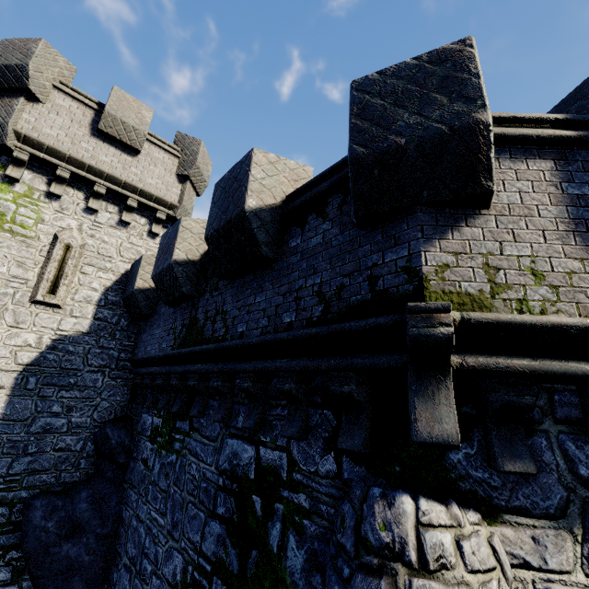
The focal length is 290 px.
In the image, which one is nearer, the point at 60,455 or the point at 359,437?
the point at 359,437

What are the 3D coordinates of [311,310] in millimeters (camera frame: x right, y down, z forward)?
(222, 210, 3838)

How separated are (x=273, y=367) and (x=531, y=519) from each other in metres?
3.08

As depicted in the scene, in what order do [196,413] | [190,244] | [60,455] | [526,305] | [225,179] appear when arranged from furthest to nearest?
1. [60,455]
2. [190,244]
3. [196,413]
4. [225,179]
5. [526,305]

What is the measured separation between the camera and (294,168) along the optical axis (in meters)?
5.49

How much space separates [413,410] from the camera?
249 cm

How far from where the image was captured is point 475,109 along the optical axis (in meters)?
2.84

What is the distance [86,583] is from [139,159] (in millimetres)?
12625

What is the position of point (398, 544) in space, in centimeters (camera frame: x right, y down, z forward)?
(87, 208, 246)

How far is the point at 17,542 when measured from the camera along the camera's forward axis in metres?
7.24

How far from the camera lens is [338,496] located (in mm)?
3393

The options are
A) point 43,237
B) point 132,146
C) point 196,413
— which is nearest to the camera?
point 196,413

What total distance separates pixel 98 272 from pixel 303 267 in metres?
8.42

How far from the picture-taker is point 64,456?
8.14 metres

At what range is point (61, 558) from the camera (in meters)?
7.30

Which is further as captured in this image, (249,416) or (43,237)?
(43,237)

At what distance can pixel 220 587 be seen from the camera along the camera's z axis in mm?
4402

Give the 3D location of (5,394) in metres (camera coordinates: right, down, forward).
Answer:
(-7.47, 2.58, 7.62)

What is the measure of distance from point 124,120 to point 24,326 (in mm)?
7342

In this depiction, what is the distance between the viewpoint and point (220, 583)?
443 cm

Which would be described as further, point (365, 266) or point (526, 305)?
point (365, 266)

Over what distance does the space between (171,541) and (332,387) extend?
5.24 metres

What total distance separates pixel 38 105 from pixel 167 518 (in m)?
11.9
